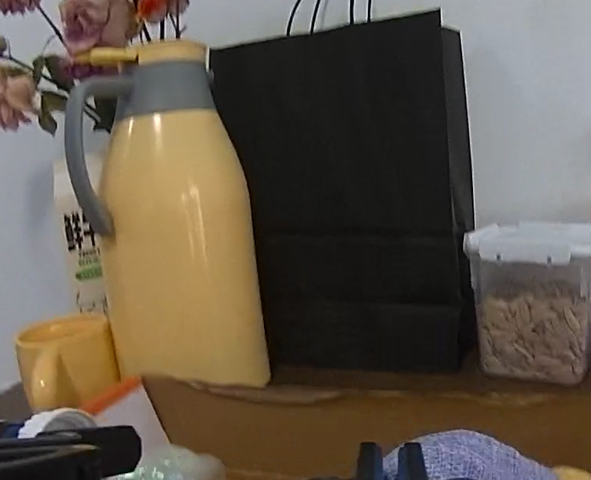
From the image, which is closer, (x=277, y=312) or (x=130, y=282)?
(x=130, y=282)

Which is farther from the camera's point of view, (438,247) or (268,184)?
(268,184)

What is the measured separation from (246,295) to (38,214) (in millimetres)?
548

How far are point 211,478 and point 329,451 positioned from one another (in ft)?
0.27

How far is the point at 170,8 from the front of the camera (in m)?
0.48

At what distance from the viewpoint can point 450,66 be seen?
18.82 inches

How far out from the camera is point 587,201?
1.749 ft

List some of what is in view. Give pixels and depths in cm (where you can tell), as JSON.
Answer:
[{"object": "purple woven cloth", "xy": [487, 458]}, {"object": "yellow plush toy", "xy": [581, 477], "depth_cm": 21.0}, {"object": "crinkled plastic bag", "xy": [163, 473], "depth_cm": 26.7}]

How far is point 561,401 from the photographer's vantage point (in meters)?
0.27

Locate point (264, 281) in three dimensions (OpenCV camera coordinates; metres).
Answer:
(-0.032, 0.041, 0.581)

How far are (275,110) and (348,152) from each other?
0.297ft

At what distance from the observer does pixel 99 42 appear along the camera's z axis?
0.52 m

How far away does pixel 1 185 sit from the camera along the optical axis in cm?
91.0

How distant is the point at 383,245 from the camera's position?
0.52 meters

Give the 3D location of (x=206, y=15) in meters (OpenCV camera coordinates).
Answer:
(-0.120, -0.287, 0.689)

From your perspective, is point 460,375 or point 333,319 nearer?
point 460,375

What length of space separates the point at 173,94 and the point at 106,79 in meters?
0.06

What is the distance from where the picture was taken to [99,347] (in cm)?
48.8
